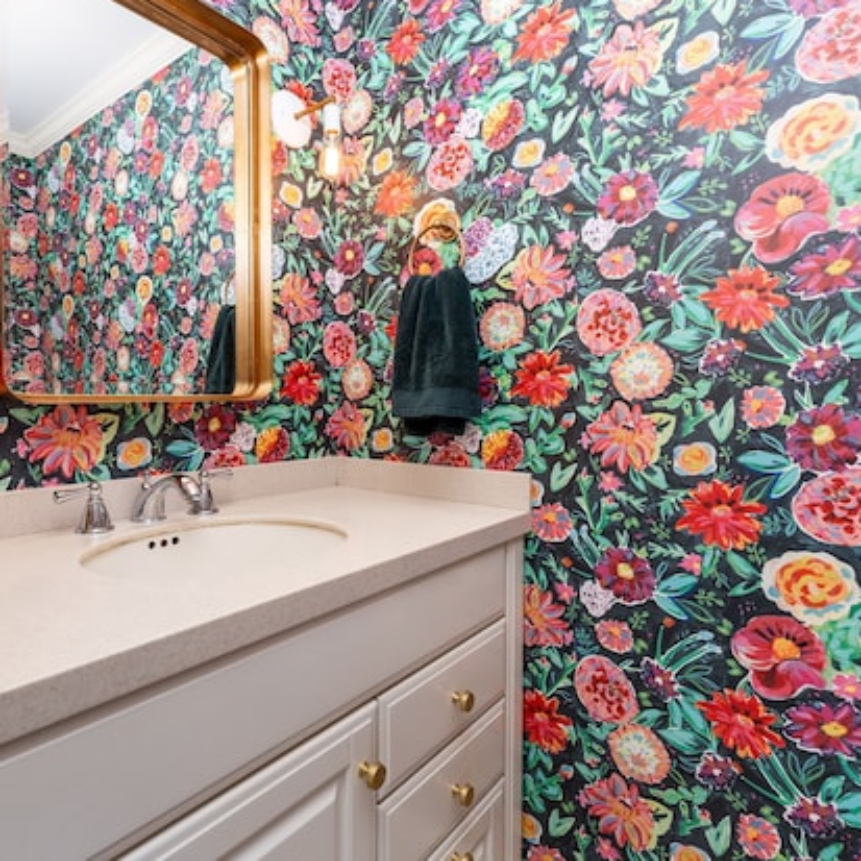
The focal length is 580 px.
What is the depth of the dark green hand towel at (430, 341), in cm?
119.4
